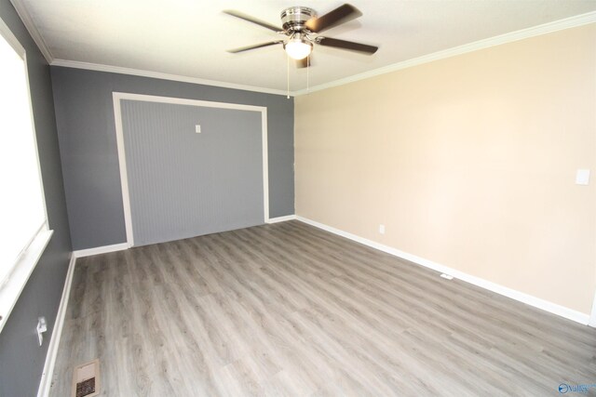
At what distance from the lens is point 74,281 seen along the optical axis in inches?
116

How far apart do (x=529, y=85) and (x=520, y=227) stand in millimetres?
1275

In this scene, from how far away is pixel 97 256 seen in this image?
3.65 metres

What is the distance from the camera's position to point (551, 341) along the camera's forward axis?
2062mm

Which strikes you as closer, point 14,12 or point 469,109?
point 14,12

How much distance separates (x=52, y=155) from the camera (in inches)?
112

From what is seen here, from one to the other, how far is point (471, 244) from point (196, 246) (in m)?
3.53

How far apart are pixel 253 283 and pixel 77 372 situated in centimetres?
154

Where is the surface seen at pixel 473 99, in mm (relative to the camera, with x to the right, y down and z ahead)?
(1765, -1002, 2754)

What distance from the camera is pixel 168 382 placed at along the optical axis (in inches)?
66.8

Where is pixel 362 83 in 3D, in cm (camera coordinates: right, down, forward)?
(92, -164, 388)

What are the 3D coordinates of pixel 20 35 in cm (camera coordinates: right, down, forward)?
(-207, -122, 204)

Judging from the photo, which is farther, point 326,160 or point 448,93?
point 326,160

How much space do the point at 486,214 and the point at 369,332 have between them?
5.67 feet

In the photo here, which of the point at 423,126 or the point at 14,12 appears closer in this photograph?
the point at 14,12

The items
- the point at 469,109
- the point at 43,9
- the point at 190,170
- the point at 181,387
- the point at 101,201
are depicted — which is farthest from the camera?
the point at 190,170

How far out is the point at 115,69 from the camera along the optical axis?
11.6ft

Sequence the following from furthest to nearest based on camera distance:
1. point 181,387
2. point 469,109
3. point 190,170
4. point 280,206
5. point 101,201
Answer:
1. point 280,206
2. point 190,170
3. point 101,201
4. point 469,109
5. point 181,387

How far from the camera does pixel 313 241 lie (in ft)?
14.1

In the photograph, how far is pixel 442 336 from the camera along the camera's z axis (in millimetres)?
2125

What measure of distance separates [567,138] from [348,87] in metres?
2.63

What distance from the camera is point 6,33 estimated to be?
63.6 inches

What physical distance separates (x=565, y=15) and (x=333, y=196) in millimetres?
3223
